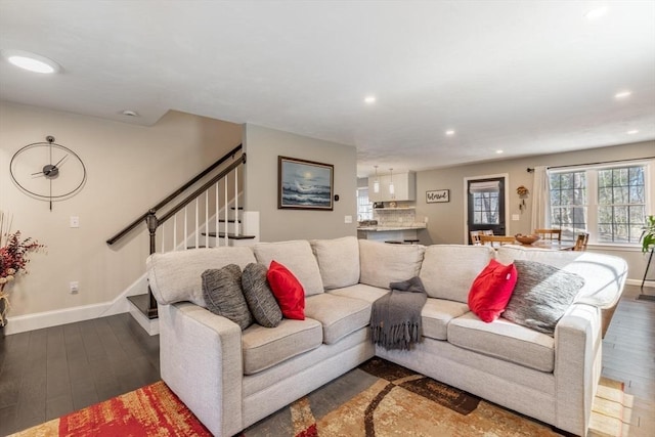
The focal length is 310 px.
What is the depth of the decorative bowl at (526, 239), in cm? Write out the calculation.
Endpoints: (514, 237), (539, 238)
True size ≈ 31.3 cm
Size in the image = √((539 - 514)² + (238 - 237)²) = 25 px
Depth = focal length · true size / size in the image = 310 · 31.3 / 25 = 388.1 cm
